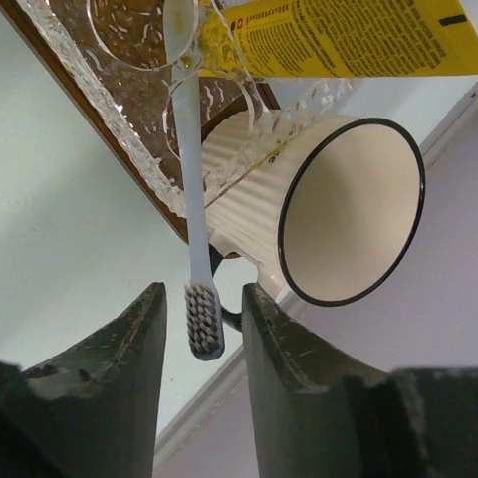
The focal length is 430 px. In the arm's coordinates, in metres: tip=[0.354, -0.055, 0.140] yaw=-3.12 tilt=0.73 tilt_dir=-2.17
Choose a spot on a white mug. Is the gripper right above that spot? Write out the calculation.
White mug: at (337, 214)
Spot straight below the gripper: (104, 210)
Gap right in the image: about 0.092 m
Gap up in the image: about 0.009 m
Image right, in the arm's axes = (cos(yaw), sin(yaw)) = (cos(-3.12), sin(-3.12)) = (-1.000, -0.022)
Image up, in the arm's axes = (-sin(yaw), cos(yaw)) = (0.022, -1.000)
Move = gap right * image right + gap up * image up = 0.092 * (-1.000, -0.022) + 0.009 * (0.022, -1.000) = (-0.092, -0.011) m
New position = tip + move = (0.354, -0.055) + (-0.092, -0.011) = (0.262, -0.066) m
Distance to move = sqrt((-0.092)^2 + (-0.011)^2) = 0.093 m
Lined up (within 0.02 m)? 0.093 >= 0.02, so no
